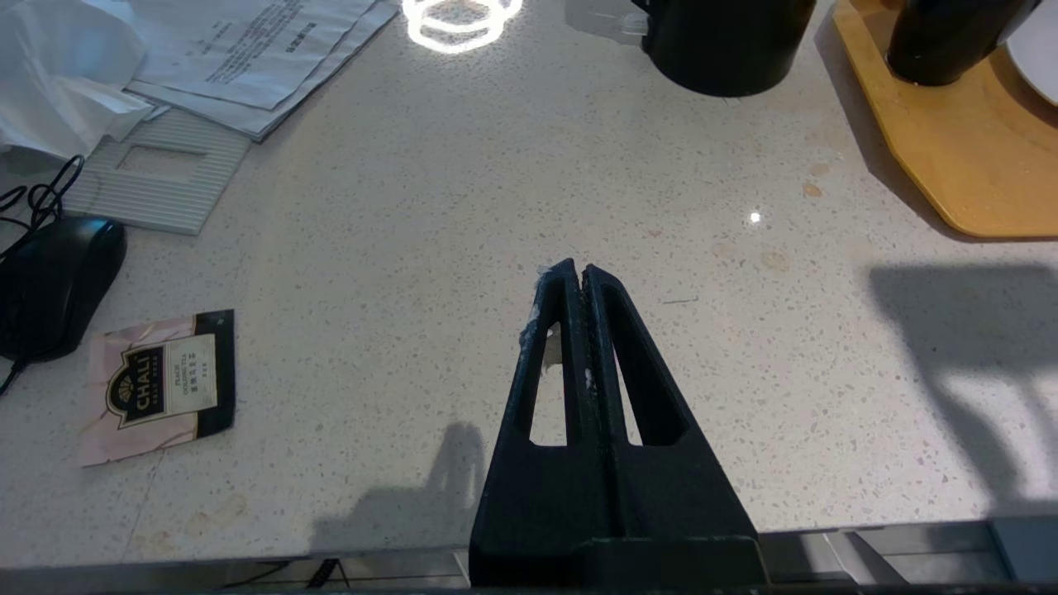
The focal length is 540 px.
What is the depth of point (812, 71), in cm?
49.3
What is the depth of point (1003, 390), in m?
0.343
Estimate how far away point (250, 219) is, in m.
0.411
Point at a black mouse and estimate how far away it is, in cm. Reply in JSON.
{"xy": [60, 265], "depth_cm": 36.1}
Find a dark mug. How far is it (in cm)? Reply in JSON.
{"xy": [722, 44], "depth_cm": 43.8}
